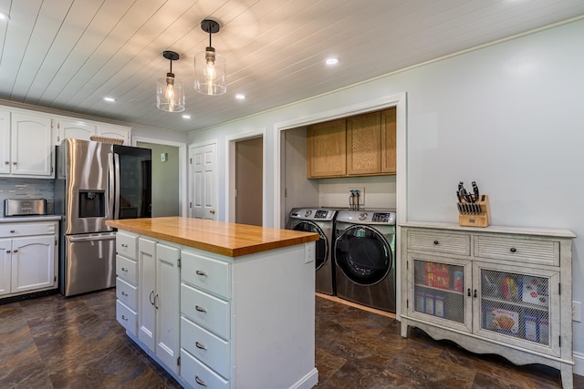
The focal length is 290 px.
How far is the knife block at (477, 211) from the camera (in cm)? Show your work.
Edge pixels: (457, 208), (489, 208)
True size ≈ 23.5 cm
Size in pixels = 489 - 457 = 32 px
Depth = focal length × true size / size in pixels = 290 × 23.5 / 32 = 213.0 cm
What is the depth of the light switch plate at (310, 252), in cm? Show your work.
Edge pixels: (309, 242), (310, 262)
True size ≈ 12.4 cm
Size in pixels = √((310 - 309)² + (262 - 242)²) = 20 px
Depth = focal length × true size / size in pixels = 290 × 12.4 / 20 = 179.8 cm
